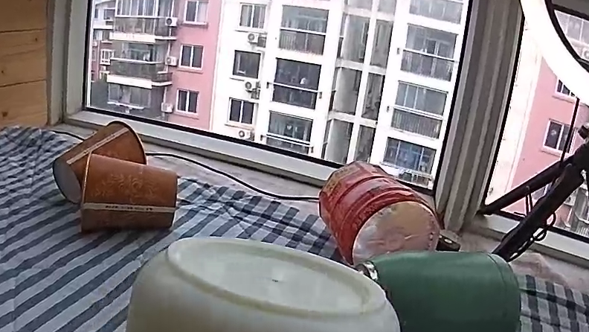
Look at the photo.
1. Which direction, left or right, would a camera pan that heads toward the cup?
left
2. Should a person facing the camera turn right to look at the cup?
yes
